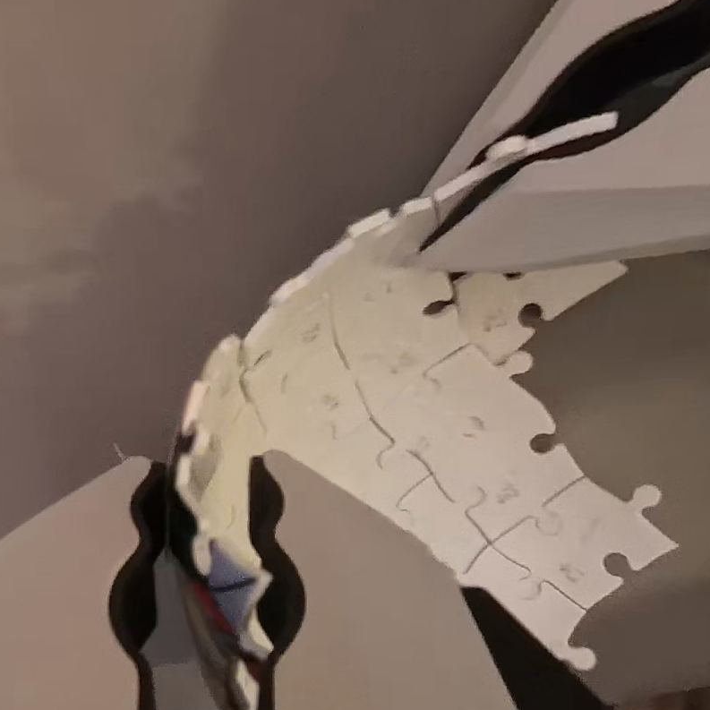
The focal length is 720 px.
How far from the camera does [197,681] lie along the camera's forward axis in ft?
0.65

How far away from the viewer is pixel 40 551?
0.09 m

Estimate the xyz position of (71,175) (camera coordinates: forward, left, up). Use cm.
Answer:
(15.1, 5.9, 3.5)

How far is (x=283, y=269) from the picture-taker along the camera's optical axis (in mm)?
169

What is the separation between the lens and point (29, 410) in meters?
0.16

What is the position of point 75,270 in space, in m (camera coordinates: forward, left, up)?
(0.156, 0.061, 0.017)

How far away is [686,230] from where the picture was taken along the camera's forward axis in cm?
12.0

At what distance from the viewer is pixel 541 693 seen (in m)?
0.08

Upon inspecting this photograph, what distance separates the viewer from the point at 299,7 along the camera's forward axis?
0.509ft

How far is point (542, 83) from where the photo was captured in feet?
0.43

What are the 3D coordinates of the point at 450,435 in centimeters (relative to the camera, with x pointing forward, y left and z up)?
(18.2, -2.2, -2.2)

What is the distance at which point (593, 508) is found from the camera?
18.9cm
